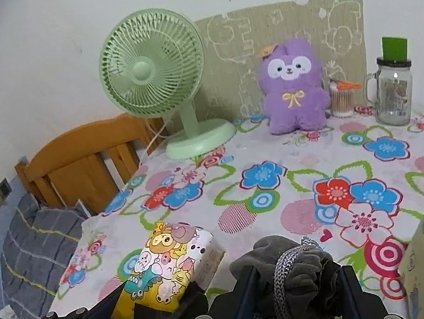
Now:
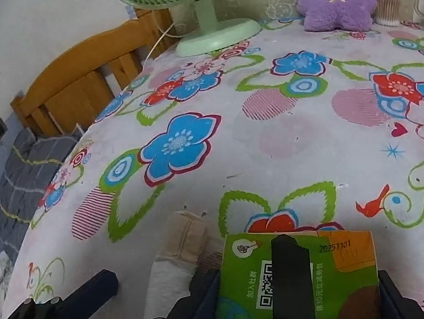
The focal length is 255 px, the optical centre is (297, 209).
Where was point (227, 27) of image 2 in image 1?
[208, 131]
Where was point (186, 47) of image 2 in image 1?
[174, 150]
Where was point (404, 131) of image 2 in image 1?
[330, 236]
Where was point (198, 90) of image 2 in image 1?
[186, 200]
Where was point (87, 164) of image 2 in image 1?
[104, 254]
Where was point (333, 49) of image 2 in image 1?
[289, 157]
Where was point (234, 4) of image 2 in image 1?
[213, 104]
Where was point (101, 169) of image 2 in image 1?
[117, 261]
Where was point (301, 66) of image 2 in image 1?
[262, 178]
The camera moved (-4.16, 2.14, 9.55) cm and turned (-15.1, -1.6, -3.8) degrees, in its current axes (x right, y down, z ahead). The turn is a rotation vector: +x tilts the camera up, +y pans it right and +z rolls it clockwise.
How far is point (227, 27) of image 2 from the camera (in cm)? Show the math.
Same point in image 1: (208, 131)
Lens distortion: too large to triangulate
Depth by eye: about 37.8 cm
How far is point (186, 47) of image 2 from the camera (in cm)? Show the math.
Same point in image 1: (174, 150)
Lens distortion: too large to triangulate
Depth by eye: about 36.5 cm
